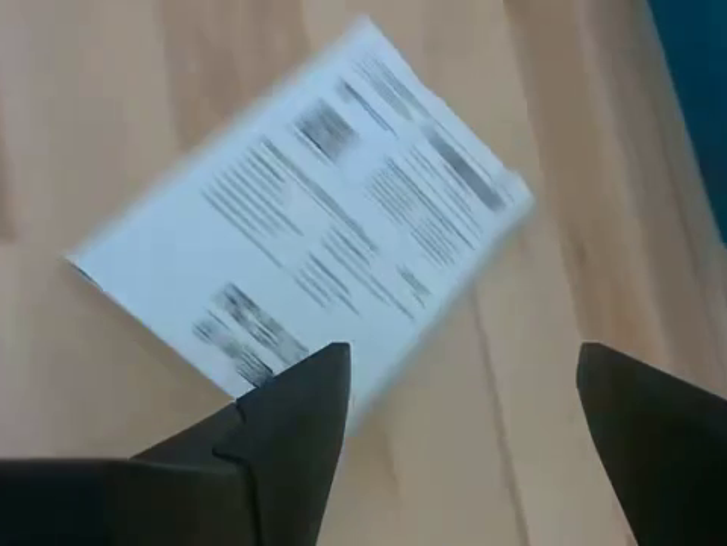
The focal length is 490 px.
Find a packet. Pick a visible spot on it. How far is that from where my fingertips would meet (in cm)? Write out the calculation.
Where the fingertips would meet: pixel (467, 360), depth ≈ 10.9 cm
Packet: pixel (305, 214), depth ≈ 13.9 cm
Forward = object depth - fingertip depth = 13.9 - 10.9 = 3.0 cm
Right of the fingertips ≈ -4.3 cm
Down from the fingertips ≈ -3.6 cm
Total distance = √(forward² + right² + down²) = √(3.0² + (-4.3)² + (-3.6)²) = 6.4 cm
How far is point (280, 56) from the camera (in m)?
0.161
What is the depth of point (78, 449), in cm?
12.4
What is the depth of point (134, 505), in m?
0.038
